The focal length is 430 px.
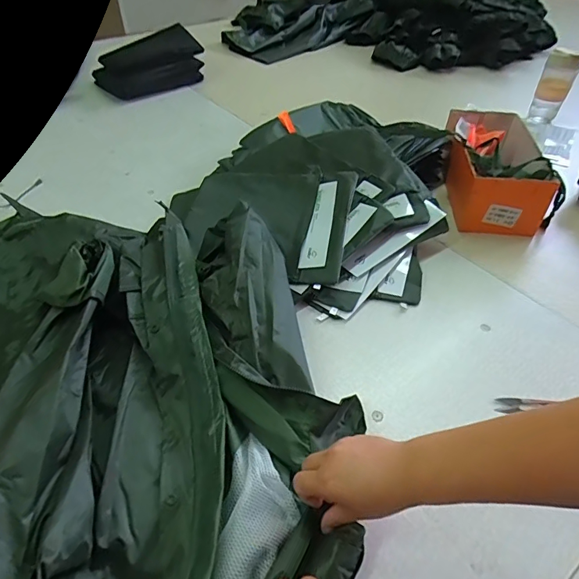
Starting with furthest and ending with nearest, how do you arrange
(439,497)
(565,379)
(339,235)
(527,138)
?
(527,138)
(339,235)
(565,379)
(439,497)

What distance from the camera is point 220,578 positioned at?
15.33 inches

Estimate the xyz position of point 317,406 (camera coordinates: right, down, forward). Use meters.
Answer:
(0.034, 0.140, 0.514)

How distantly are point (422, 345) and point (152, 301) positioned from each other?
398 millimetres

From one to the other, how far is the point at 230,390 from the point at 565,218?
0.837 meters

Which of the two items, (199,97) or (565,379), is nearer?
(565,379)

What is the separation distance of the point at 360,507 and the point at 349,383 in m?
0.207

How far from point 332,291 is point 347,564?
0.385 m

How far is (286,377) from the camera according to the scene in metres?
0.540

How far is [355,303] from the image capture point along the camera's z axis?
0.690m

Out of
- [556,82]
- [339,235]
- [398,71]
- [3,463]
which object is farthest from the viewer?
[398,71]

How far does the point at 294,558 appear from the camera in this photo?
41.6 centimetres

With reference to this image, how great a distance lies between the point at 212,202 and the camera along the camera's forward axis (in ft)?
2.778

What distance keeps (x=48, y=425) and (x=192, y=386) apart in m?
0.161

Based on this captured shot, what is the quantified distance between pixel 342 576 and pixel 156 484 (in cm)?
22.0

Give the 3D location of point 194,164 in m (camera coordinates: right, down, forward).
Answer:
(-0.226, -0.298, 1.024)

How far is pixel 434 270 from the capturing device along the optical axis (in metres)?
0.739

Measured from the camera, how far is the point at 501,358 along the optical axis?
63.0 cm

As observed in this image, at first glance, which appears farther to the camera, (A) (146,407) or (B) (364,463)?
(A) (146,407)

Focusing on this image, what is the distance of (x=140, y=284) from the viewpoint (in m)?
0.636

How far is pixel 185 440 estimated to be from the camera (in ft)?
1.695

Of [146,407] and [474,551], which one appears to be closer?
[474,551]

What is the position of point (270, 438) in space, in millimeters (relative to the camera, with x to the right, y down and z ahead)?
(-23, 173, 502)
